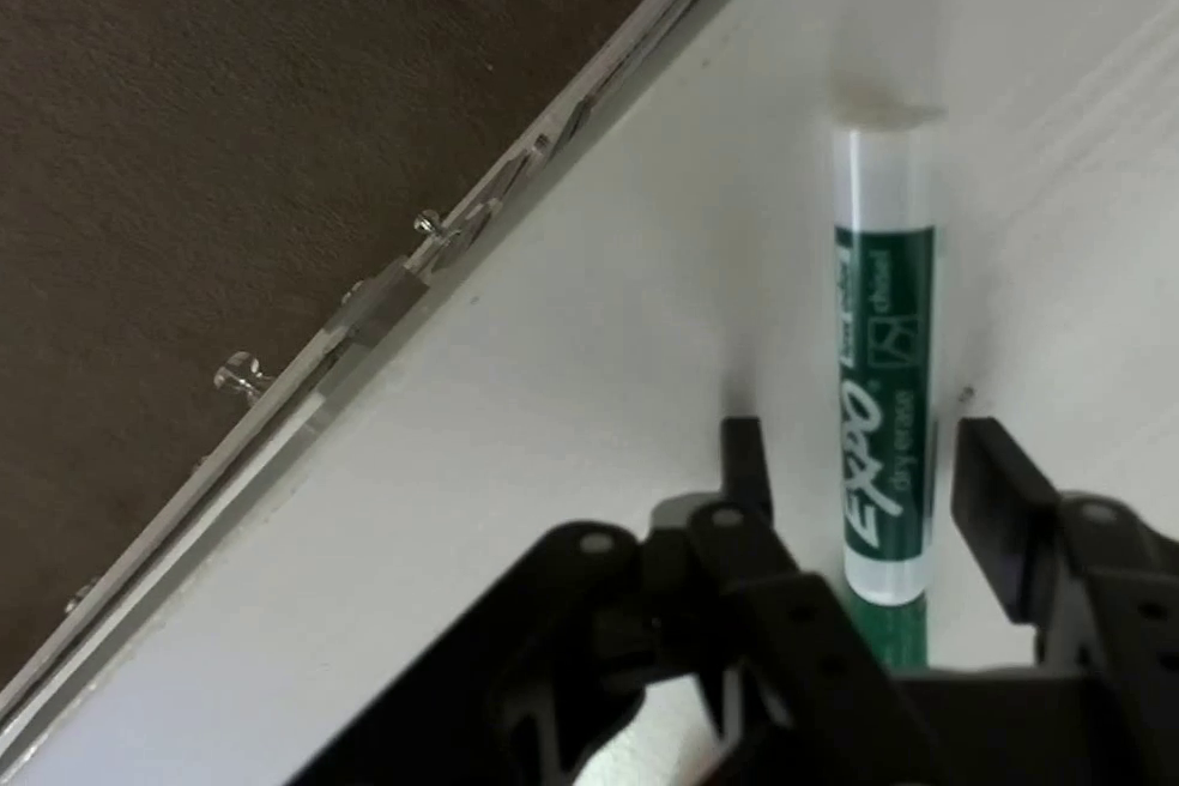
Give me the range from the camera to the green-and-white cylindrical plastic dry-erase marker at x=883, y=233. about 13.9 centimeters
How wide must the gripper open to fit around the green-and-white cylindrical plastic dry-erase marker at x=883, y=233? about 1.6 centimeters
